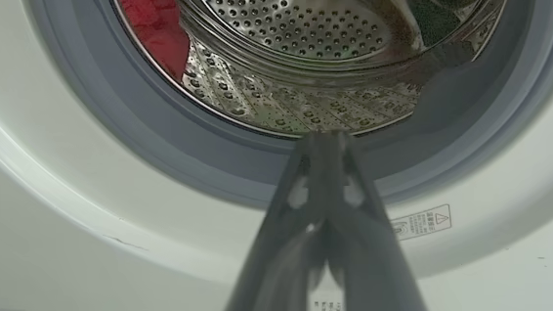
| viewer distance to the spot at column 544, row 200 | 345 millimeters |
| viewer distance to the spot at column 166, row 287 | 446 millimeters |
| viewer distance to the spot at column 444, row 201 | 371 millimeters |
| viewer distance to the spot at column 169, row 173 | 389 millimeters |
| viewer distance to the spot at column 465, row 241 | 384 millimeters |
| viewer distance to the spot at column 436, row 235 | 392 millimeters |
